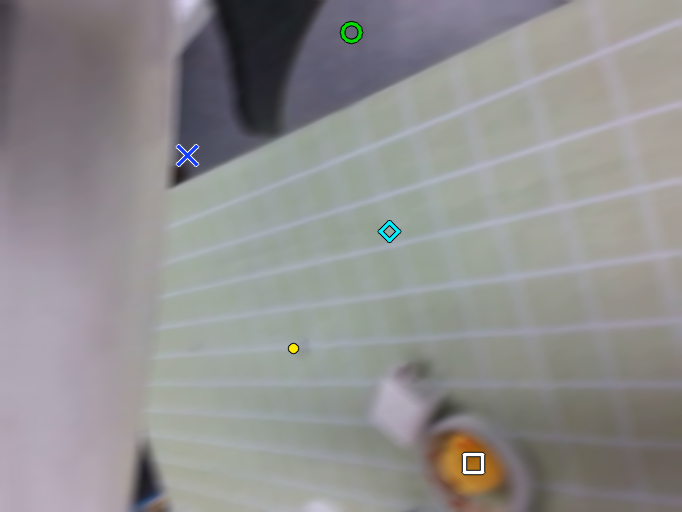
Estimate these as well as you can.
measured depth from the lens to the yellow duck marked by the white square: 514 mm.
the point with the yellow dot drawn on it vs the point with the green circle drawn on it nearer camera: The point with the yellow dot drawn on it.
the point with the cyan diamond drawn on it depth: 543 mm.
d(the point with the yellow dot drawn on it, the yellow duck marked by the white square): 250 mm.
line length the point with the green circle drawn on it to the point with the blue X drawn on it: 722 mm.
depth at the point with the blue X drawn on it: 1861 mm.
